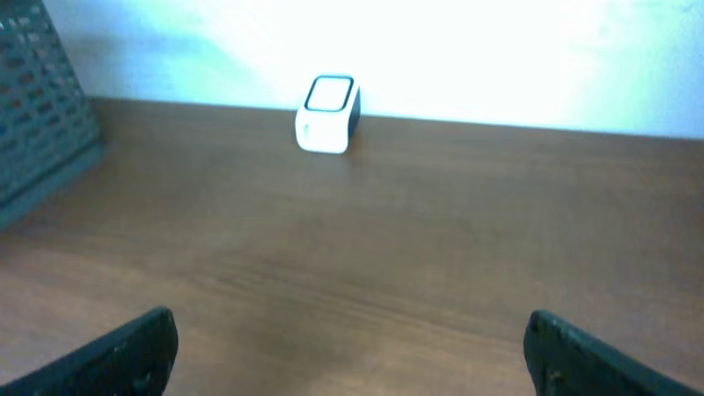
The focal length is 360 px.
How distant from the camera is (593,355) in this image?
0.07 meters

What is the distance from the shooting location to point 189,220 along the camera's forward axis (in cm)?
49.9

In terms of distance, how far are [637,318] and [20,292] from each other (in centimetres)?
67.6

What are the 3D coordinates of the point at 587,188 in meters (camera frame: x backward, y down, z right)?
(-0.486, -0.011, 0.328)

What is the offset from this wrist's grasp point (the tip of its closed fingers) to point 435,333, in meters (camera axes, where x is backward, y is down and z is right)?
(-0.249, 0.098, 0.083)

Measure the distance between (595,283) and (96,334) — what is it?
0.53 m

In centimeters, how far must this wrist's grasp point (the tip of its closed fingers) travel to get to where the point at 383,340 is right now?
27.1

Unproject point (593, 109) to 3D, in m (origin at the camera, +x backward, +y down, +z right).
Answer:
(-0.567, -0.140, 0.393)

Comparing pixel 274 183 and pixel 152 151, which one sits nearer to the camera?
pixel 274 183

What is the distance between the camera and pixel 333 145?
591 millimetres

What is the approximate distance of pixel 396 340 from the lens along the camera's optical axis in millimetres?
342

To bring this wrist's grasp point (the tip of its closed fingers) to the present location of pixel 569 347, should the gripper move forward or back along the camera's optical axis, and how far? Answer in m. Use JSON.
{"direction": "back", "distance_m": 0.019}

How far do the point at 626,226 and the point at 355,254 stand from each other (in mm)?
331

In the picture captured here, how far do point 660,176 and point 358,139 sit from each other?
446 mm

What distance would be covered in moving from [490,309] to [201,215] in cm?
39.1

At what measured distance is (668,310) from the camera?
13.51 inches

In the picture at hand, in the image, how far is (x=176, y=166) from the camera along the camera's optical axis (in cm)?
60.7

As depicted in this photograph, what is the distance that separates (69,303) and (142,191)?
0.20m

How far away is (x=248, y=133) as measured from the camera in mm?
675

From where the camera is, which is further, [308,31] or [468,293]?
[308,31]

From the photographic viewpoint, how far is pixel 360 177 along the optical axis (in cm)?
54.3

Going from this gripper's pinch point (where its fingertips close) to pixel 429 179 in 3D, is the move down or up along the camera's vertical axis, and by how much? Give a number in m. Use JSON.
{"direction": "up", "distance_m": 0.060}

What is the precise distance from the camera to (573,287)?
0.37 meters

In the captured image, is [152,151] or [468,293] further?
[152,151]

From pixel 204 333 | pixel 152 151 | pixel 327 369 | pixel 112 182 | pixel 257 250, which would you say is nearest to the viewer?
pixel 327 369

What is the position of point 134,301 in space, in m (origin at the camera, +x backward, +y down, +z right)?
(-0.399, 0.119, -0.241)

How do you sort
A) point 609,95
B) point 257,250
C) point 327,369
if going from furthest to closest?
point 609,95 → point 257,250 → point 327,369
